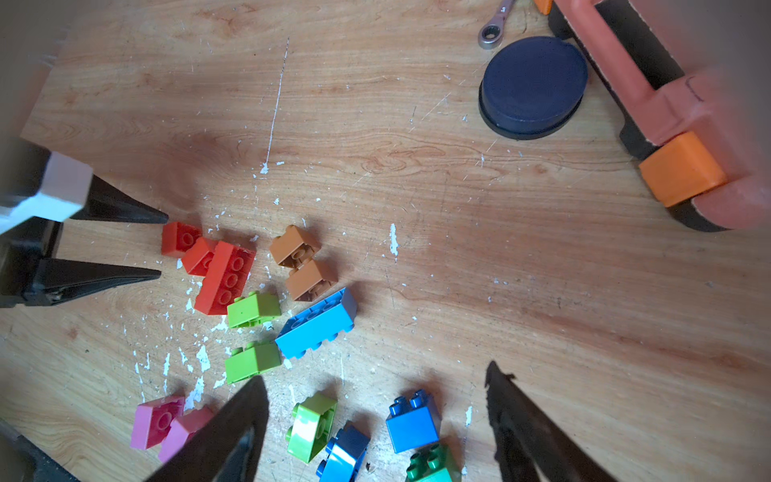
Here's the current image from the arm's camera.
Prompt: Going sideways from the right border of the picture to the pink brick at pixel [156, 414], would the path cross the lime green plastic brick at pixel [314, 412]'s horizontal position?
Response: Yes

Prompt: In image coordinates where x increases rightward, what sign, negative or positive, does the horizontal displacement from the lime green plastic brick at pixel [314, 412] to the pink brick at pixel [156, 414] have?
Response: Negative

